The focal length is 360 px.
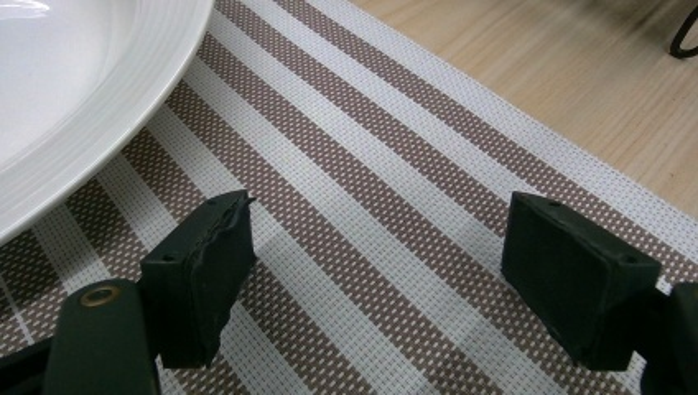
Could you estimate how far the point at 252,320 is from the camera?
0.096 meters

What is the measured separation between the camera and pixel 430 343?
93 mm

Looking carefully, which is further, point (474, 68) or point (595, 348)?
point (474, 68)

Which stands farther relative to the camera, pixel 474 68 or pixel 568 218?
pixel 474 68

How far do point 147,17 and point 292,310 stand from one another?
4.07 inches

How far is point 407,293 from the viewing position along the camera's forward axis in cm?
9.9

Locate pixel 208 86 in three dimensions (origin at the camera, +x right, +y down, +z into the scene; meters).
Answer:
(-0.055, -0.043, 0.138)

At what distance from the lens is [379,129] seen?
128mm

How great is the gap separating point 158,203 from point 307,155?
0.050 meters

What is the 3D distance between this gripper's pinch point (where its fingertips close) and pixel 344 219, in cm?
1.1

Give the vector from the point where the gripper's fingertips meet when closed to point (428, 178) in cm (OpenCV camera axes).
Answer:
(1.7, -1.4, 0.4)

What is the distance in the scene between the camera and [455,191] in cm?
11.5

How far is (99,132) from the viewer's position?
85mm

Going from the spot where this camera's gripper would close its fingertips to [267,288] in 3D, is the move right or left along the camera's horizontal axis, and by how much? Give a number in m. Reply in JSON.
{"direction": "left", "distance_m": 0.032}

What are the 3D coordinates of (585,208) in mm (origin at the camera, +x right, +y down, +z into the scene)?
(74, 3, 112)

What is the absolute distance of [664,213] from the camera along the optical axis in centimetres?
11.1

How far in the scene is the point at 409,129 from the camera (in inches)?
5.02

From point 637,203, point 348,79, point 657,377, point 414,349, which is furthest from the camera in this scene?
point 348,79

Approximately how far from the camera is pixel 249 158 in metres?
0.122

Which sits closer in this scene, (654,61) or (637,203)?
(637,203)

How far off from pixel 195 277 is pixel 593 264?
0.070 meters

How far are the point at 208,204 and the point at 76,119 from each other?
0.049 meters

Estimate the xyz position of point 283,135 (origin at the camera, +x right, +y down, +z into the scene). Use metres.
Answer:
(-0.023, -0.022, 0.126)

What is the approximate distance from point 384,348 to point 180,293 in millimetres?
54

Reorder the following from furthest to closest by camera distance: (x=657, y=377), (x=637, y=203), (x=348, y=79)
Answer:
(x=348, y=79), (x=637, y=203), (x=657, y=377)

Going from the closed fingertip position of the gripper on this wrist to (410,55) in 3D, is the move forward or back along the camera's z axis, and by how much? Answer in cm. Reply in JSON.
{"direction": "forward", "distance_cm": 3.3}

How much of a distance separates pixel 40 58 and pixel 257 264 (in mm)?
126
